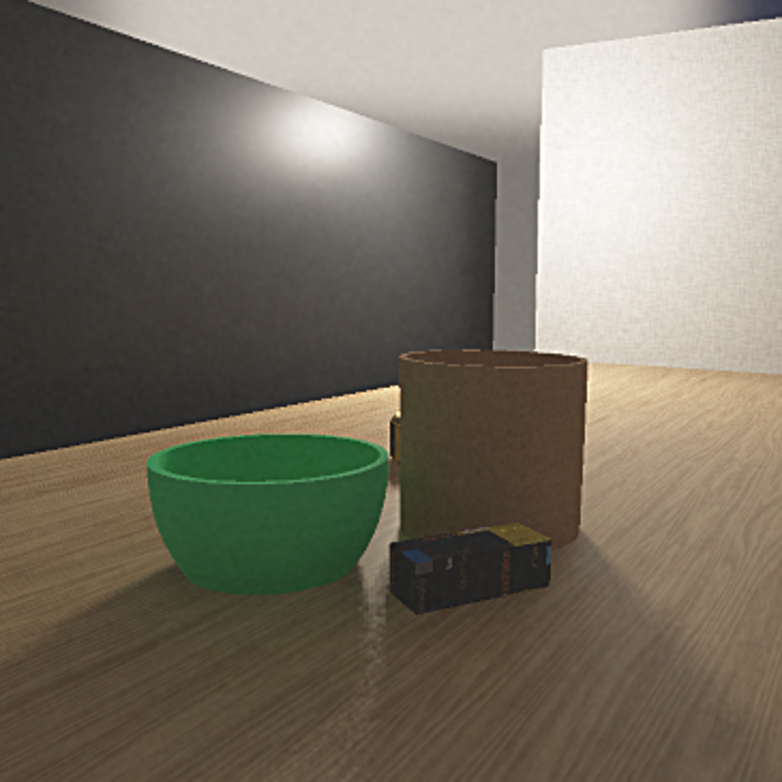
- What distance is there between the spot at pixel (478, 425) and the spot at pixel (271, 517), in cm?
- 11 cm.
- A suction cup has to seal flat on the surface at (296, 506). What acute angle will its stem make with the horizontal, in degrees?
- 4 degrees.
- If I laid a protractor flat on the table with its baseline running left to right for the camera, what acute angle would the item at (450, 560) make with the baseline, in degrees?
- 24 degrees.
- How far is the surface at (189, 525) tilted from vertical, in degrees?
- 11 degrees.
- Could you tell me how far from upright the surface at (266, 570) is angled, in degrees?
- 25 degrees.
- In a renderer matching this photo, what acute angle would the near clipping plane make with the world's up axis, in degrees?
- 8 degrees.
